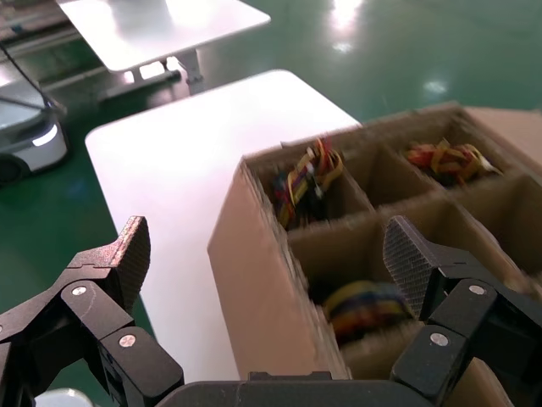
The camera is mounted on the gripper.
Q1. Camera distance of the spot at pixel (496, 31) (inches)? Round it. Say it as you would aloud.
A1. One hundred seven inches

Q2. Work out how far the spot at pixel (106, 126) is from the camera's viewpoint. Give it in inches. Round it. Say it as you would aloud.
A2. Thirty-four inches

Q3. Which one's further back, the spot at pixel (501, 224) or the spot at pixel (151, 206)?
A3. The spot at pixel (151, 206)

Q4. Which of the spot at pixel (29, 128) or the spot at pixel (466, 199) is the shorter distance from the camera?
A4. The spot at pixel (466, 199)

